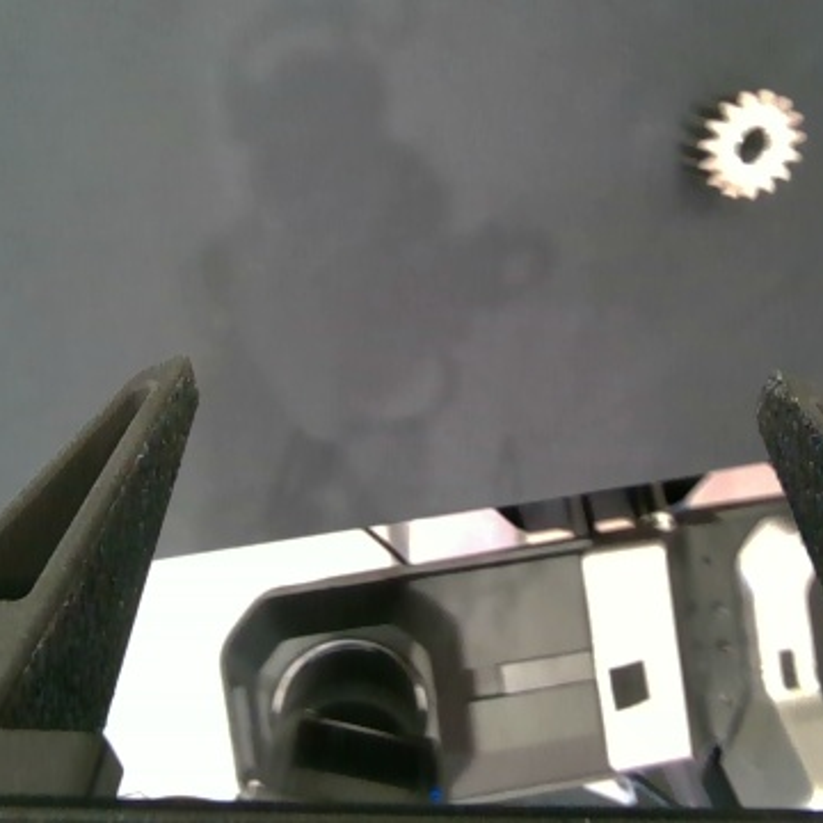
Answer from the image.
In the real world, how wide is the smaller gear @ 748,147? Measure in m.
approx. 0.044 m
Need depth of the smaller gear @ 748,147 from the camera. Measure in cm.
approx. 31.4 cm
